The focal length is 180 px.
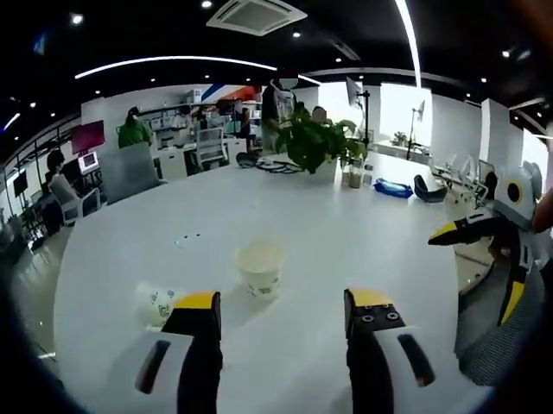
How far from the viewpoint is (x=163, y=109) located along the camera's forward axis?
11.883 feet

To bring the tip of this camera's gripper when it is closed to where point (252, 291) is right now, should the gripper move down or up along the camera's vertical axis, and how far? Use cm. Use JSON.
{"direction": "down", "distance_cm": 7.9}

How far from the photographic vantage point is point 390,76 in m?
3.644

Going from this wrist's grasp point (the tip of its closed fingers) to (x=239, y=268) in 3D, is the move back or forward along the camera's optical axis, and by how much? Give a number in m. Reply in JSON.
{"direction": "forward", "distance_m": 0.106}

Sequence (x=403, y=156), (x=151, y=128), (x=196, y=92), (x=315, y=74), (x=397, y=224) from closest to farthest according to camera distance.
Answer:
(x=397, y=224) < (x=403, y=156) < (x=151, y=128) < (x=196, y=92) < (x=315, y=74)

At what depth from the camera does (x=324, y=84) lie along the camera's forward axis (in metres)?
5.094

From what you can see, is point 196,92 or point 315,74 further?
point 315,74

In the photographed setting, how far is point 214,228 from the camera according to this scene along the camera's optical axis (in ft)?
1.513

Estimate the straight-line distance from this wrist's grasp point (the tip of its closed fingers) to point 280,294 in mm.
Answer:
182

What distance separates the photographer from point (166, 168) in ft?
7.329

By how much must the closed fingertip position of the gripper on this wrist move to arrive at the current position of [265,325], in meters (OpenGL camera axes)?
(-0.020, -0.124, -0.100)

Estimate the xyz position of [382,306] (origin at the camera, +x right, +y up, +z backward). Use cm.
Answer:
(5.5, -5.4, -7.6)

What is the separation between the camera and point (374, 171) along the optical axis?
3.251 ft

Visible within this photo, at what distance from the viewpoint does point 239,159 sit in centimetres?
101.2

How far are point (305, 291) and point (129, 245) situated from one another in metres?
0.470

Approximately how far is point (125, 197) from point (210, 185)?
82.6cm

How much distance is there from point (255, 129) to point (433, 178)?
519.7 cm

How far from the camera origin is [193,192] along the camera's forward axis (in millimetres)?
695

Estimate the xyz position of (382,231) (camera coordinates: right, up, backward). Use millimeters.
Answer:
(271, -68, -432)

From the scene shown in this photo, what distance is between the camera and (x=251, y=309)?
250 mm

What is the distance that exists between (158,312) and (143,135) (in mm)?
2241

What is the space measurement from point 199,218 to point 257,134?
5.224 metres

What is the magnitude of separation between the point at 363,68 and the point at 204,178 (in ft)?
17.117

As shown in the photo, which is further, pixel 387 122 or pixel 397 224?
pixel 387 122

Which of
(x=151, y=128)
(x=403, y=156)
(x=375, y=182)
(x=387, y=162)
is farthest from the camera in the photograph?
(x=151, y=128)

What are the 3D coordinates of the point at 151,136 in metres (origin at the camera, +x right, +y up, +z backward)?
(-1.580, 0.850, -1.698)

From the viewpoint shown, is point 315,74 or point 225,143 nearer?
point 225,143
